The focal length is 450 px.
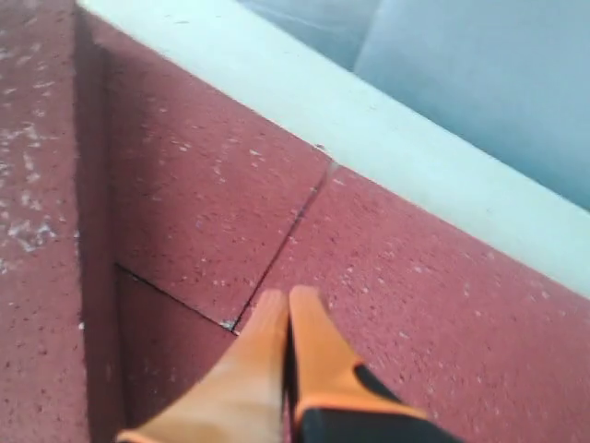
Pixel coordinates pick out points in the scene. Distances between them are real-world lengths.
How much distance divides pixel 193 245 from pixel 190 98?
0.09 meters

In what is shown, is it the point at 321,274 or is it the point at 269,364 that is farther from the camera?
the point at 321,274

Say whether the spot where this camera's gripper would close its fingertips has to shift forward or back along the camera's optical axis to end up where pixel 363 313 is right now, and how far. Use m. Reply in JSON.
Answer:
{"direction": "forward", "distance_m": 0.136}

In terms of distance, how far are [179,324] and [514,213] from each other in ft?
0.77

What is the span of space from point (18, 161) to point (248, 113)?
0.438 ft

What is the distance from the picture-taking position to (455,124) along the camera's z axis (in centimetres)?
34.6

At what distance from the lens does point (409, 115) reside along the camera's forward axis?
1.083 ft

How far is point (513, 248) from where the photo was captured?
312 mm

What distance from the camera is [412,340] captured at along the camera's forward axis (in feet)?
0.84

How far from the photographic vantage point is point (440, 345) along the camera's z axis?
0.835 ft

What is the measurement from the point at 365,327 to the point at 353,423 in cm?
19.8

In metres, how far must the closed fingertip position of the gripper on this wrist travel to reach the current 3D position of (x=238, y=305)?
0.14

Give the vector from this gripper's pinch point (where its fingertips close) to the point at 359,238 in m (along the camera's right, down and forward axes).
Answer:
(0.038, -0.011, 0.144)

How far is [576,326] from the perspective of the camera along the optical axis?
25.9 cm

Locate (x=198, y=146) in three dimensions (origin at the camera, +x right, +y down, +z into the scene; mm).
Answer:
(-57, -34, 271)

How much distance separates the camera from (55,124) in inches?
10.58

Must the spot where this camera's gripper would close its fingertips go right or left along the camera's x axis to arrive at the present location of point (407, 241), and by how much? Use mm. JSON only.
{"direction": "right", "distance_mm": 66}

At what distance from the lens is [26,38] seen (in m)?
0.28

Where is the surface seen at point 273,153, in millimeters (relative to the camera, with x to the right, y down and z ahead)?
(-12, -29, 271)

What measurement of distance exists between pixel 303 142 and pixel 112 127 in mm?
114

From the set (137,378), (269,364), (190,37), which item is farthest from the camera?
(190,37)

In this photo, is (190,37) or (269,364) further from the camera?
(190,37)

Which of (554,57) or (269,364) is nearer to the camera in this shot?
(269,364)

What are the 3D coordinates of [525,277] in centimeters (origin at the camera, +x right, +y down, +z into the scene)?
(13.3, 4.3, 26.4)

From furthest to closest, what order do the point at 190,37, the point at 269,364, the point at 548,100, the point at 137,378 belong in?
the point at 190,37, the point at 548,100, the point at 137,378, the point at 269,364

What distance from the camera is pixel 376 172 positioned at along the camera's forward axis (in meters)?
0.32

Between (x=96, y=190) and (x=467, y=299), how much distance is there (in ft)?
0.72
